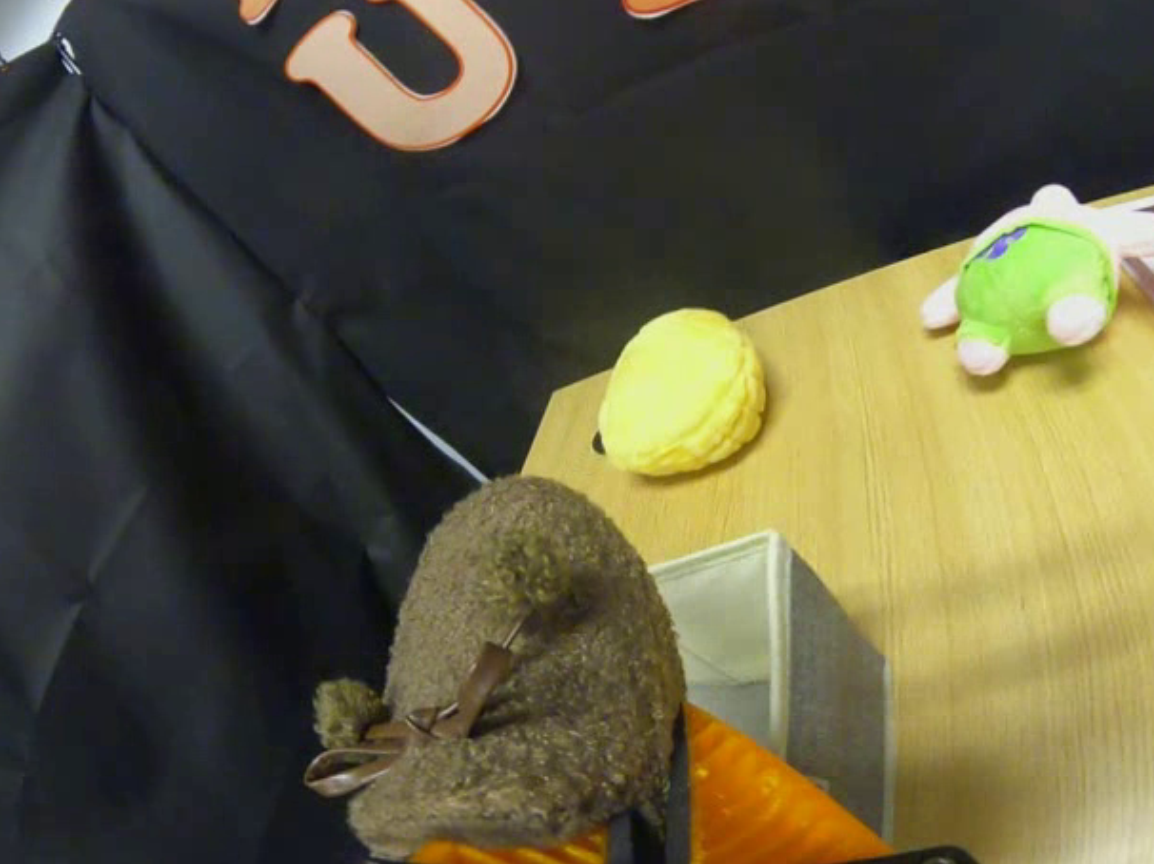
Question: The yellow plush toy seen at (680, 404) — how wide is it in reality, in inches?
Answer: 5.4

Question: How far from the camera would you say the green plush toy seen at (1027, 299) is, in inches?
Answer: 14.3

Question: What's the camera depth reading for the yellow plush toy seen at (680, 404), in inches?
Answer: 20.0

